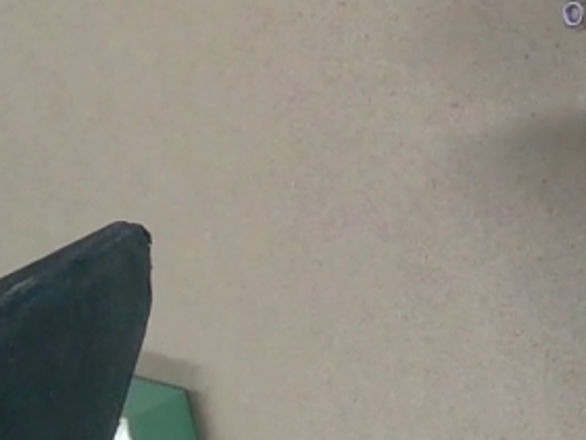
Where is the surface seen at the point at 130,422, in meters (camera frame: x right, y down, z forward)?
(-0.044, 0.055, 0.268)

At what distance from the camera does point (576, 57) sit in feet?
0.512

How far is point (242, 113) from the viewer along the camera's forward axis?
231 mm

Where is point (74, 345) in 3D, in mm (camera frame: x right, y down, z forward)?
(-28, 16, 128)

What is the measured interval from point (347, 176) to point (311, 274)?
0.097 ft

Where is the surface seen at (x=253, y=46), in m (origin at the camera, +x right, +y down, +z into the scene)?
(-0.009, -0.042, 0.222)

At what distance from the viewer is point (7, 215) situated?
1.132 feet

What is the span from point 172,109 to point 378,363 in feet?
0.301

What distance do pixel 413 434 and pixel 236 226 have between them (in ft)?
0.235

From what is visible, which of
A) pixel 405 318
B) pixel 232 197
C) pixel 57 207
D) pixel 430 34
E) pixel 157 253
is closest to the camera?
pixel 430 34

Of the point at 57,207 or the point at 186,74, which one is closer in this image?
the point at 186,74

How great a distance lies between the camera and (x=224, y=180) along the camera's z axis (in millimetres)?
243

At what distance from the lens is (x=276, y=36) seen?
0.215m

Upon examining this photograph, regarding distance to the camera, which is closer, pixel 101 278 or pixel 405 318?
pixel 101 278

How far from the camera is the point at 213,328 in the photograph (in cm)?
26.1

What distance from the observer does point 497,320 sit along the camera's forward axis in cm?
18.3

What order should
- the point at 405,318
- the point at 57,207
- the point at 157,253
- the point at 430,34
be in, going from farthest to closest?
the point at 57,207
the point at 157,253
the point at 405,318
the point at 430,34

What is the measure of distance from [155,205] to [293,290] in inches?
2.36

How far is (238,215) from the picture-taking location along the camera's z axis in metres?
0.241

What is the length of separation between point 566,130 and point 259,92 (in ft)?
0.285

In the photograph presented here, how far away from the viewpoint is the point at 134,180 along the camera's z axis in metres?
0.277

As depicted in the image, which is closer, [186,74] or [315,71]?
[315,71]
